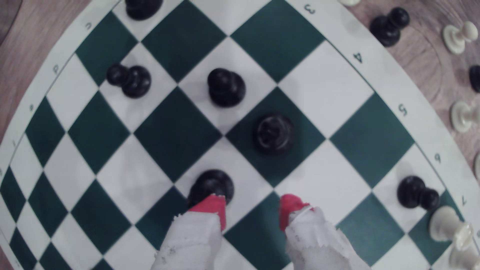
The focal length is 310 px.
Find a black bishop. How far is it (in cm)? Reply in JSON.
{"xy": [273, 134], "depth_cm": 13.5}
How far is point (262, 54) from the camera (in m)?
0.156
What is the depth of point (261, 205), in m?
0.156
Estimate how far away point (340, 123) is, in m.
0.153
